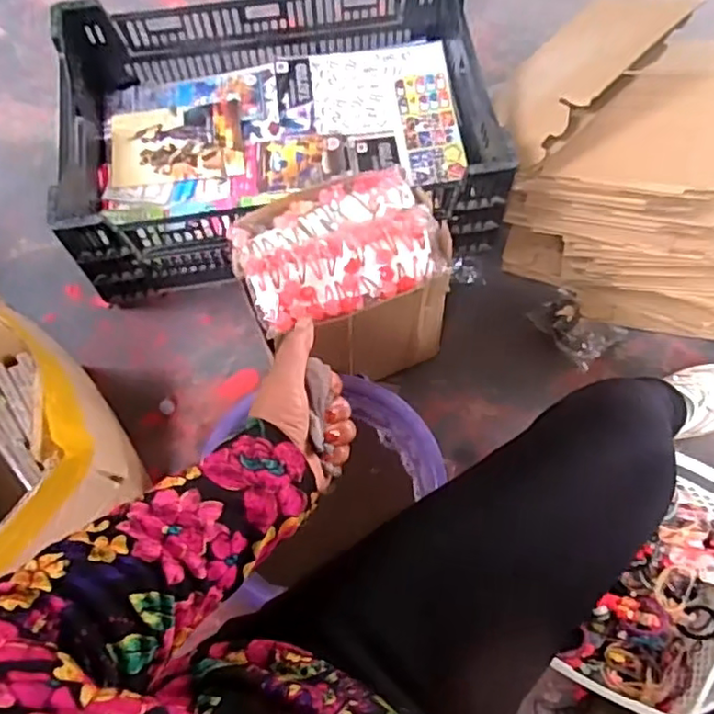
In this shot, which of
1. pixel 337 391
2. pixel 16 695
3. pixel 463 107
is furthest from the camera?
pixel 463 107

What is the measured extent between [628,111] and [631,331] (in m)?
0.30

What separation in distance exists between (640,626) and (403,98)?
32.71 inches

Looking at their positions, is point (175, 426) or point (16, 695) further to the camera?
point (175, 426)

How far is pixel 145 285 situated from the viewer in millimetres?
954

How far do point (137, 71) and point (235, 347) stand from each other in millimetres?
493

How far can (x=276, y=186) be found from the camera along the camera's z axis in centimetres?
99.0

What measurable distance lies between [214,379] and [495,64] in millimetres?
754

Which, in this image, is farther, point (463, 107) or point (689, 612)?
point (463, 107)

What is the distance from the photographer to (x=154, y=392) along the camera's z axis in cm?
89.3

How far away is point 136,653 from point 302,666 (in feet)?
0.34

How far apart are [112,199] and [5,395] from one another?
334 mm

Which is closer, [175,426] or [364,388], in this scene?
[364,388]

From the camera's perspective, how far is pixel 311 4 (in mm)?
1054

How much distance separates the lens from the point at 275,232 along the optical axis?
758mm

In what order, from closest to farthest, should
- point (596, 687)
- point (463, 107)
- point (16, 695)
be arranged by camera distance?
point (16, 695) → point (596, 687) → point (463, 107)

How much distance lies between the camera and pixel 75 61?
3.302 feet

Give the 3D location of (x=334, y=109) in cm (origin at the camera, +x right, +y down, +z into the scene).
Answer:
(-3.5, -38.6, 104.7)

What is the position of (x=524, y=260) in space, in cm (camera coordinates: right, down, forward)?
(25.5, -14.3, 97.1)

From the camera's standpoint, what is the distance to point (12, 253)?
1020 millimetres

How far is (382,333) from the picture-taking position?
2.493 ft

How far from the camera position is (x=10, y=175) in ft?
3.56

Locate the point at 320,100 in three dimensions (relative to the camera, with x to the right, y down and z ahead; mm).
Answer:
(-57, -404, 1057)
